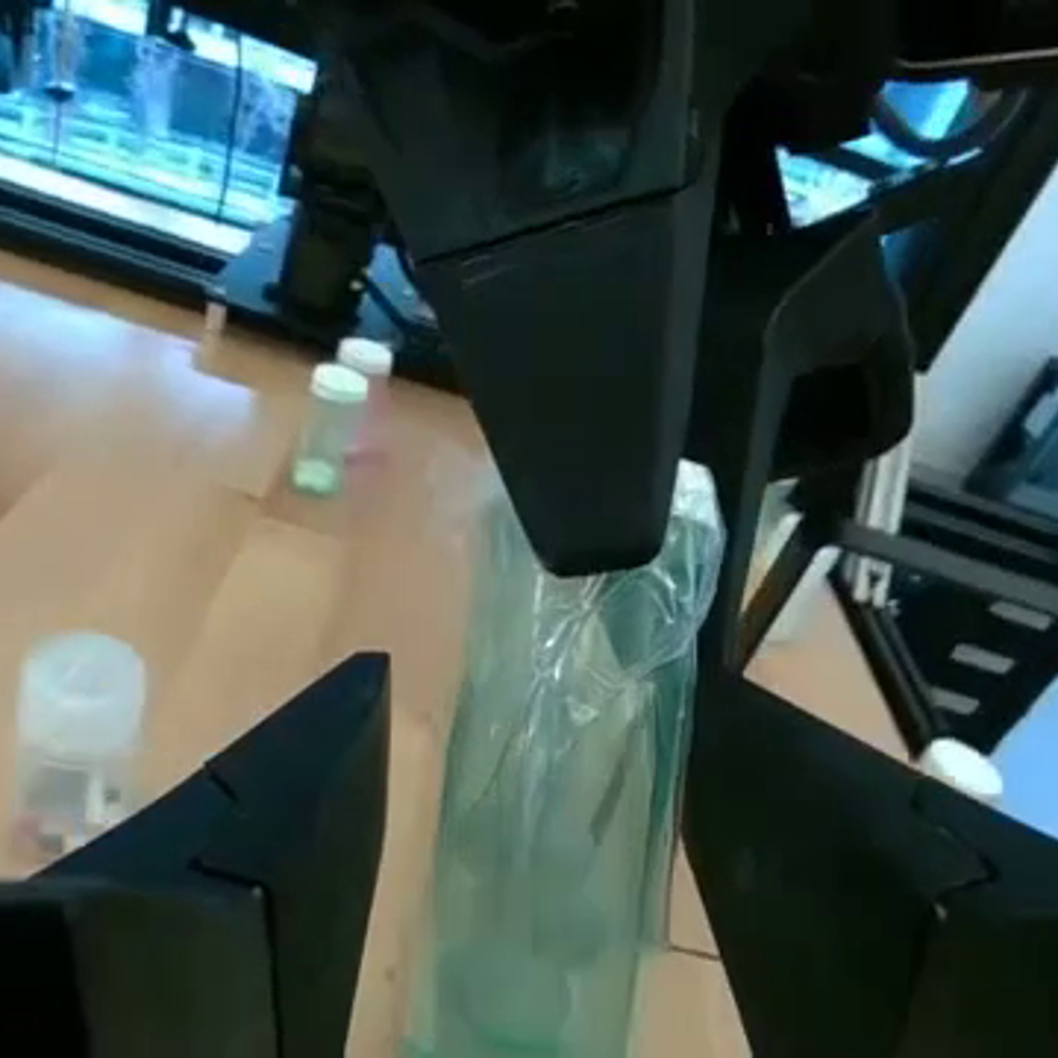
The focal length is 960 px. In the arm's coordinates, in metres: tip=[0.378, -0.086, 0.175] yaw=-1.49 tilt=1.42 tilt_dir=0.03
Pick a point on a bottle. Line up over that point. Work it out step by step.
Bottle: pixel (571, 747)
Where the gripper would land: (534, 704)
Gap right in the picture ≈ 0.000 m
Gap up in the picture ≈ -0.017 m
Picture right, in the arm's axes = (cos(yaw), sin(yaw)) = (cos(-1.49), sin(-1.49)) = (0.081, -0.997)
Picture up, in the arm's axes = (-sin(yaw), cos(yaw)) = (0.997, 0.081)
Move = gap right × picture right + gap up × picture up = 0.000 × (0.081, -0.997) + (-0.017) × (0.997, 0.081) = (-0.017, -0.001) m
Target = tip + move = (0.378, -0.086) + (-0.017, -0.001) = (0.361, -0.087) m
Distance to move = √((-0.017)² + (-0.001)²) = 0.017 m
Lined up before moving (within 0.02 m)? 0.017 < 0.02, so yes
